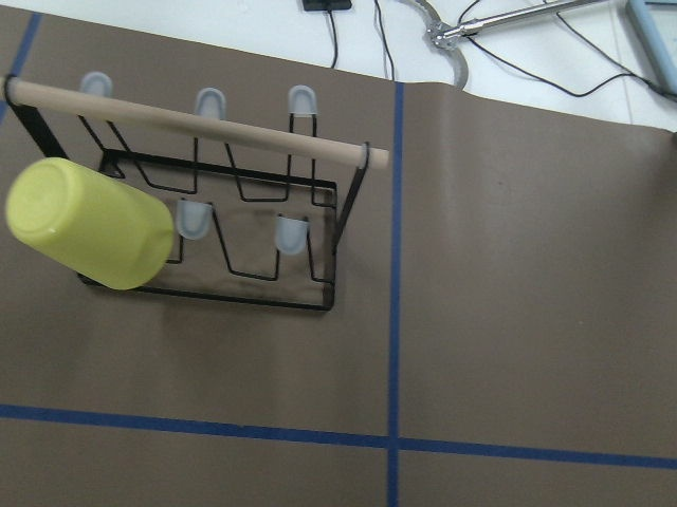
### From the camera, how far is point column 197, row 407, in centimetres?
Looks like 42.0 centimetres.

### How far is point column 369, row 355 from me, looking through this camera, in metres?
The depth is 0.460 metres.

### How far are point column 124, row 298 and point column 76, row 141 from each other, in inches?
The distance is about 6.7 inches.

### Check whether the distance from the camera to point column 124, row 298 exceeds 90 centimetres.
no

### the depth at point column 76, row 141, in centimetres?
48.4 centimetres.

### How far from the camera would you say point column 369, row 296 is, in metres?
Close to 0.480 metres.

